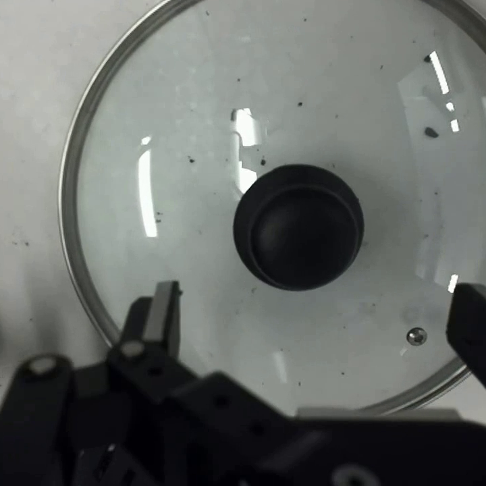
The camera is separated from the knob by 0.210 m.
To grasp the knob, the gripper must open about 0.058 m.
